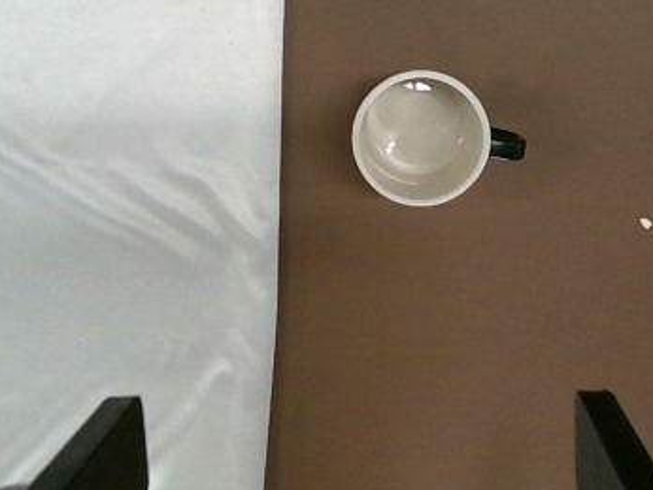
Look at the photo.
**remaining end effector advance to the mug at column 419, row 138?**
about 42.4 cm

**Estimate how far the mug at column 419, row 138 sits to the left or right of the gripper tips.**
2.2 cm to the right

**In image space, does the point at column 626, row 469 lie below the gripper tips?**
yes

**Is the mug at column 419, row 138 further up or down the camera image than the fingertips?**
up

